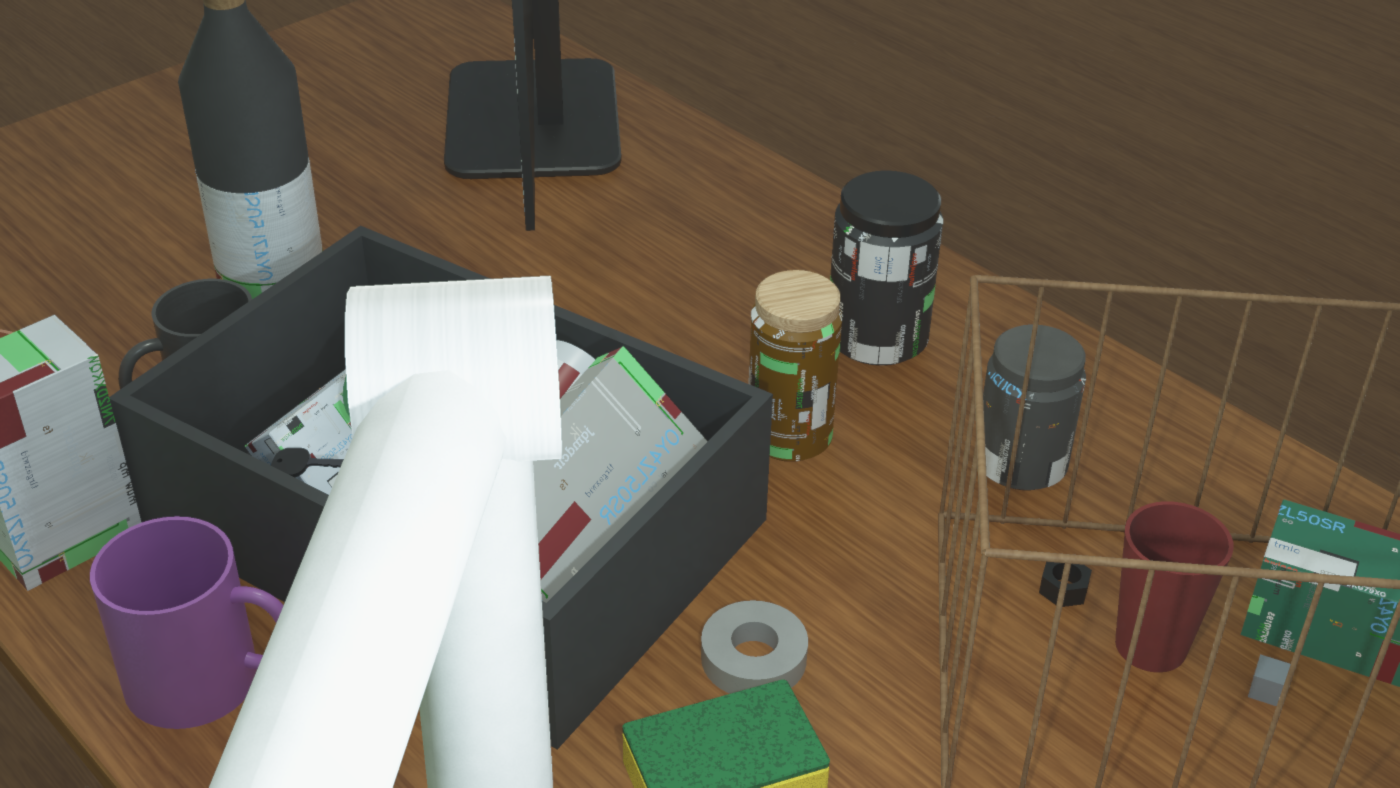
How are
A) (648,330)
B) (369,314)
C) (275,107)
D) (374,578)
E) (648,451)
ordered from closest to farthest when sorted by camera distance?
1. (374,578)
2. (369,314)
3. (648,451)
4. (275,107)
5. (648,330)

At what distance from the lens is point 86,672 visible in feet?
3.813

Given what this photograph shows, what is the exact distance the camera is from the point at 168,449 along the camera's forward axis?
3.905 feet

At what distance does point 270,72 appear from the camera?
130.1 centimetres

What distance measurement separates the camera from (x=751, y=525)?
126.6 centimetres

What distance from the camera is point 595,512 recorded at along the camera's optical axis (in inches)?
45.09

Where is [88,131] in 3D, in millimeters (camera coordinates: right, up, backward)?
(-602, 259, -1708)

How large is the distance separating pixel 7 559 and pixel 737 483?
0.518m

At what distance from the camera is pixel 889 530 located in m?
1.281

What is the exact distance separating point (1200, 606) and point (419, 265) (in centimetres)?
62.8

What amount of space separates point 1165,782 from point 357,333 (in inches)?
26.41

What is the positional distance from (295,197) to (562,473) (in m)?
0.382

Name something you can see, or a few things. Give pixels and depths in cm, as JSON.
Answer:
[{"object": "mug", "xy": [187, 641], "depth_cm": 108.1}, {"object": "cup", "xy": [1169, 590], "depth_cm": 111.6}]

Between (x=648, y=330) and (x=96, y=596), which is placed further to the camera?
(x=648, y=330)

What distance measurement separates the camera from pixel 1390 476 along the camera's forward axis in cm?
243.9

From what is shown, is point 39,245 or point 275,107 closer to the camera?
point 275,107

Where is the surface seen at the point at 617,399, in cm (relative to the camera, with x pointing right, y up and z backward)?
(-5.6, -0.4, -117.2)

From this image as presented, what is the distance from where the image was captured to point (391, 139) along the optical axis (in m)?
1.705
